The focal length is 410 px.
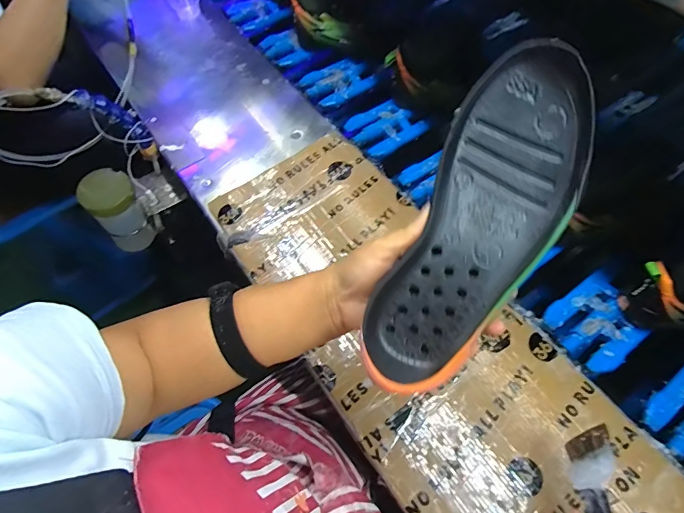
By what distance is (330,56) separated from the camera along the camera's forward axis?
2.642 feet

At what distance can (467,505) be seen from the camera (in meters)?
0.388

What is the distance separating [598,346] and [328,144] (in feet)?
1.465

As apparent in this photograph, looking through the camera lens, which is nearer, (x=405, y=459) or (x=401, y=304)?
(x=401, y=304)

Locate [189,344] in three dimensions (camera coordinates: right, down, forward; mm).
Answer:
(-125, 73, 337)

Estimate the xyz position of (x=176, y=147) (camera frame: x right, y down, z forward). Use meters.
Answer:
(-0.252, -0.166, 0.623)

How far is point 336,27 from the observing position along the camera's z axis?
0.727 m

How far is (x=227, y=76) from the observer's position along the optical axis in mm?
711

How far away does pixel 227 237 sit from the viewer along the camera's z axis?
541mm

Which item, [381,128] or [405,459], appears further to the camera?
[381,128]

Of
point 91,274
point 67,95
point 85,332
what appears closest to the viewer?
point 85,332

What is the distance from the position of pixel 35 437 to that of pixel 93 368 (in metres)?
0.066

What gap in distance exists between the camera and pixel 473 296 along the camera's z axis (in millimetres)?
294

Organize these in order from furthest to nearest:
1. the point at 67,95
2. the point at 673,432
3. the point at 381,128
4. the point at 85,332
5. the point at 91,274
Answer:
the point at 91,274 → the point at 381,128 → the point at 67,95 → the point at 673,432 → the point at 85,332

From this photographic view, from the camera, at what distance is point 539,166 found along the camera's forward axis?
290 mm

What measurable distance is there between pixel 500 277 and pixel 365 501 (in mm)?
265

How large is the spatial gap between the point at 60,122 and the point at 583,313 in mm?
971

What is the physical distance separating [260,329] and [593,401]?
354 millimetres

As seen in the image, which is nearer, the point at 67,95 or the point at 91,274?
the point at 67,95

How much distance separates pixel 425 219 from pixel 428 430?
240mm

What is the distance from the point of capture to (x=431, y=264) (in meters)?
0.300

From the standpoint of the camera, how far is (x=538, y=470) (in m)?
0.400

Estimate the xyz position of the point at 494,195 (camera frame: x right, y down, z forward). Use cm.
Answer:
(11.1, -4.4, 29.7)
